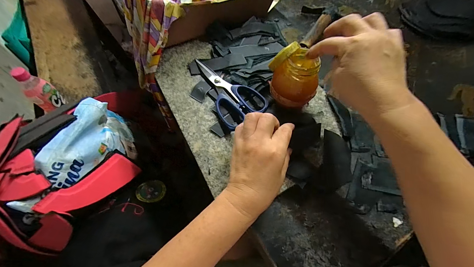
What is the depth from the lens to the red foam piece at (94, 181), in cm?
41.8
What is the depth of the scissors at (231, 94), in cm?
36.8
